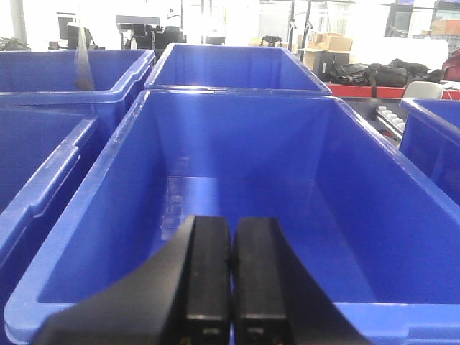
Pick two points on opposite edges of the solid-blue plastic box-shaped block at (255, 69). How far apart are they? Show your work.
Physical size ≈ 34.4 cm
Opposite edges: (155, 66), (311, 72)
Apparent size = √((311 - 155)² + (72 - 66)²) = 156 px
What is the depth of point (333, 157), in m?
0.60
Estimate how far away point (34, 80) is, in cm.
79.1
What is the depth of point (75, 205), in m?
0.30
